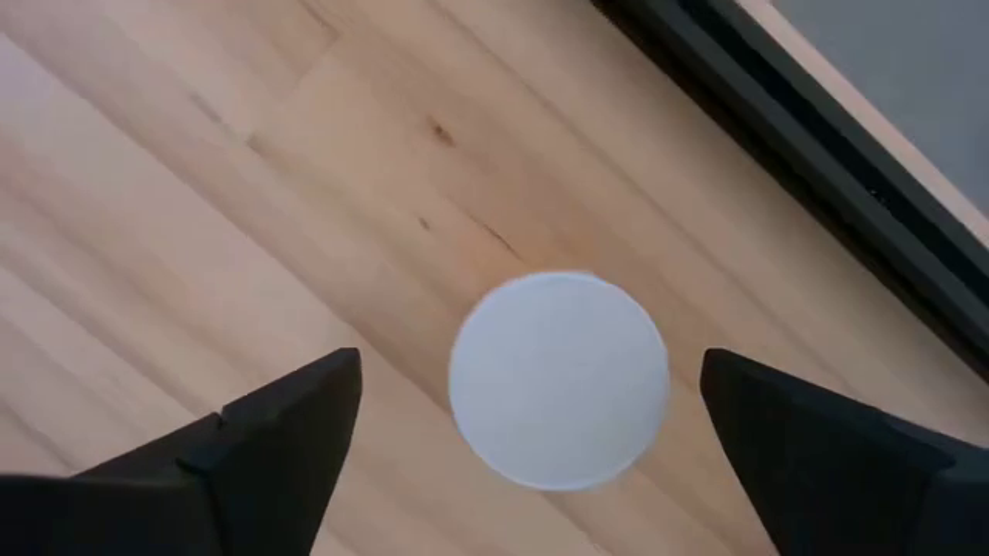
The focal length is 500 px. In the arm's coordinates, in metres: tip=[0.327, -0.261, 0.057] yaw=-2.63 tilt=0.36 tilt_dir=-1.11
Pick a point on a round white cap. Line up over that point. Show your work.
Round white cap: pixel (558, 360)
Spot straight below the gripper: (540, 366)
Error right in the picture ~ 0.002 m
Error up in the picture ~ 0.002 m
Picture right, in the arm's axes = (cos(yaw), sin(yaw)) = (cos(-2.63), sin(-2.63)) = (-0.872, -0.490)
Picture up, in the arm's axes = (-sin(yaw), cos(yaw)) = (0.490, -0.872)
Move = error right * picture right + error up * picture up = 0.002 * (-0.872, -0.490) + 0.002 * (0.490, -0.872) = (-0.001, -0.003) m
New position = tip + move = (0.327, -0.261) + (-0.001, -0.003) = (0.326, -0.264) m
Length of the move = sqrt((-0.001)**2 + (-0.003)**2) = 0.003 m
Lined up before moving (within 0.02 m)? 0.003 < 0.02, so yes
